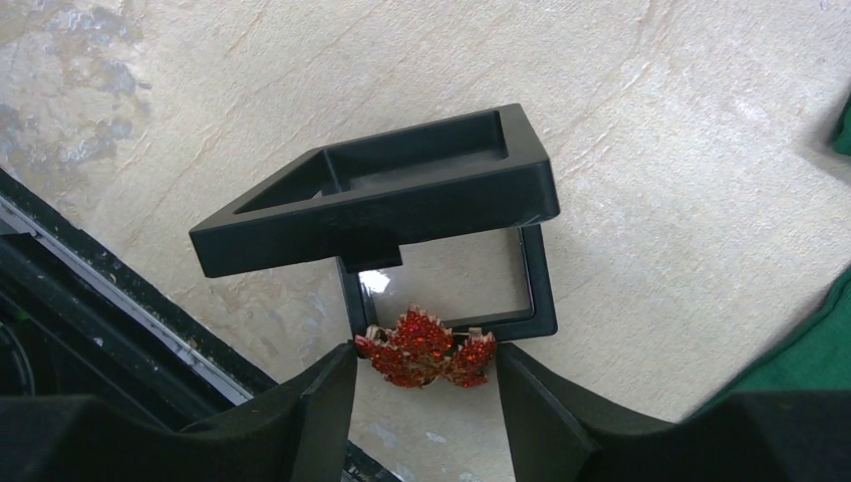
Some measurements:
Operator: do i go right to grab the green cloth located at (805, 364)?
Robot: Yes
